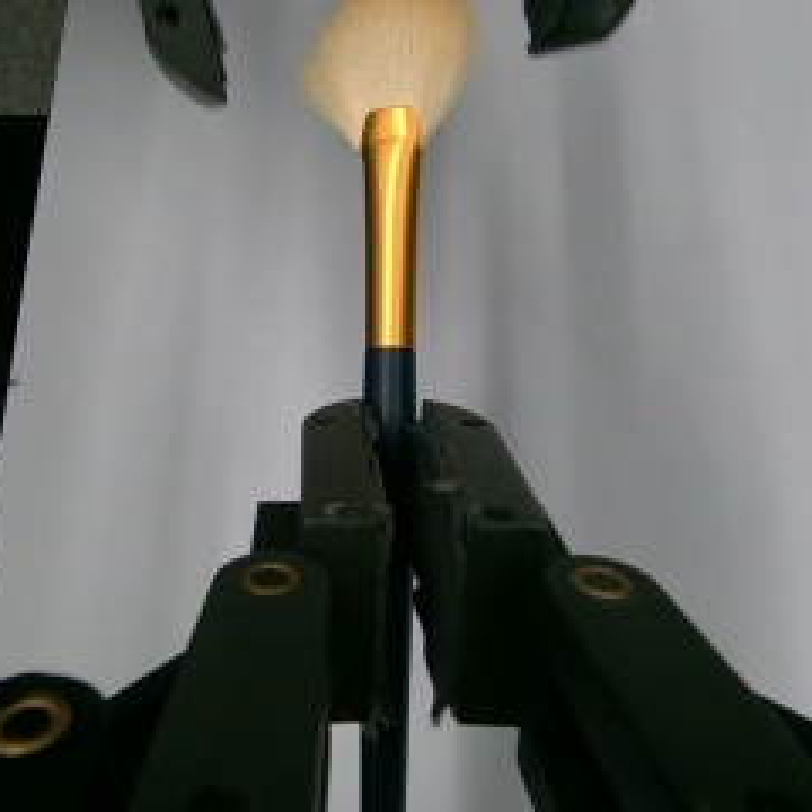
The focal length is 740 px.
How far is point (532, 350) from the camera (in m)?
0.23
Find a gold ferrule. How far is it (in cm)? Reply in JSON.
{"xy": [390, 126], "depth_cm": 8.7}
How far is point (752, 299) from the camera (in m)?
0.24
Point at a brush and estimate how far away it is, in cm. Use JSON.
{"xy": [384, 72], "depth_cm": 8.8}
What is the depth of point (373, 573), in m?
0.07
